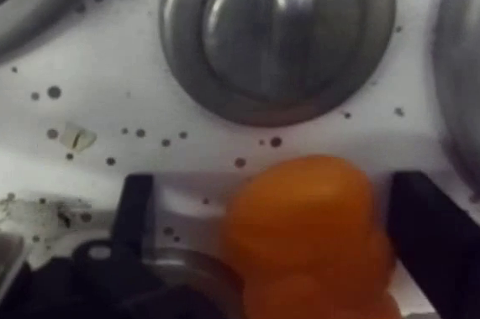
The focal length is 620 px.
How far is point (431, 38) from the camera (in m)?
0.15
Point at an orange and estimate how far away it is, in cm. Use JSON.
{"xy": [308, 238], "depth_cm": 15.2}
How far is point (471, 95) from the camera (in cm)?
14.2
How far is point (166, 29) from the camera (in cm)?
13.9
